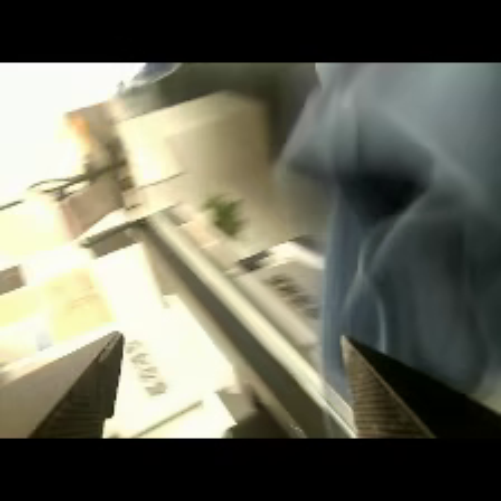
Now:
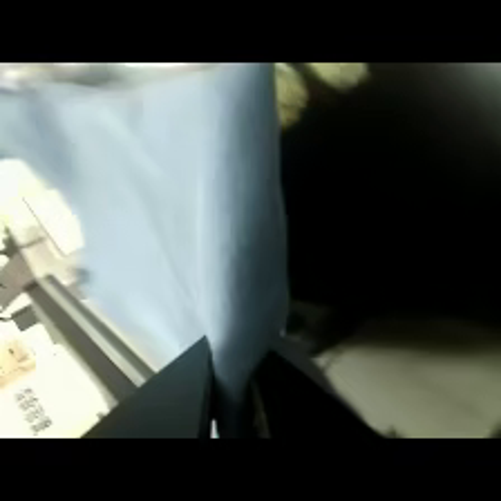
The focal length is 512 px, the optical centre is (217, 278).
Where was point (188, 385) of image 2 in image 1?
on the gripper
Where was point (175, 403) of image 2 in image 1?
on the gripper
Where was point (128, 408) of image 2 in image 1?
on the gripper
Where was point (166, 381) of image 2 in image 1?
on the gripper
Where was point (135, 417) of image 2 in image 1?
on the gripper
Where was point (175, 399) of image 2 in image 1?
on the gripper
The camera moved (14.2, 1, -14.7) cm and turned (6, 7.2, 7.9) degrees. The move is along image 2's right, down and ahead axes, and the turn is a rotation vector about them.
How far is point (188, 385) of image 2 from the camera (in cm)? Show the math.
Same point in image 1: it moves with the camera, so can't triangulate
Estimated depth ≈ 15.1 cm
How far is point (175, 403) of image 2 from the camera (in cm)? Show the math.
Same point in image 1: it moves with the camera, so can't triangulate
Estimated depth ≈ 13.9 cm
